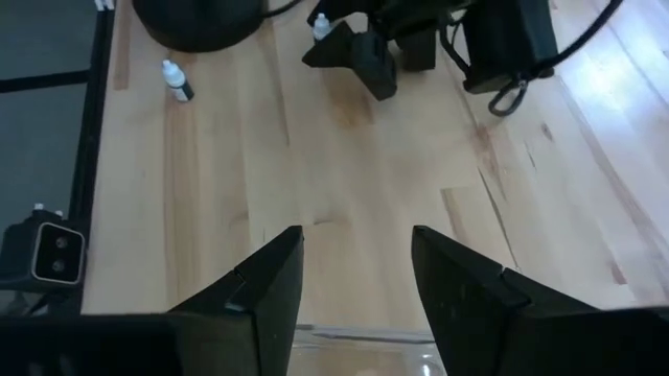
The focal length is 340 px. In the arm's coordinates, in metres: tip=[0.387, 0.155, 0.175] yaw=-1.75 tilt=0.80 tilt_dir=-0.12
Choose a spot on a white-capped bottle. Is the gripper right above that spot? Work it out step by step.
White-capped bottle: at (172, 73)
Going straight down, the gripper lands at: (358, 304)
Error right in the picture ≈ -0.172 m
Error up in the picture ≈ 0.204 m
Picture right, in the arm's axes = (cos(yaw), sin(yaw)) = (cos(-1.75), sin(-1.75)) = (-0.178, -0.984)
Picture up, in the arm's axes = (-sin(yaw), cos(yaw)) = (0.984, -0.178)
Move = error right * picture right + error up * picture up = -0.172 * (-0.178, -0.984) + 0.204 * (0.984, -0.178) = (0.231, 0.133) m
Goal = tip + move = (0.387, 0.155) + (0.231, 0.133) = (0.618, 0.288) m
Length of the move = sqrt(0.231^2 + 0.133^2) = 0.267 m
Lined up (within 0.02 m)? 0.267 >= 0.02, so no
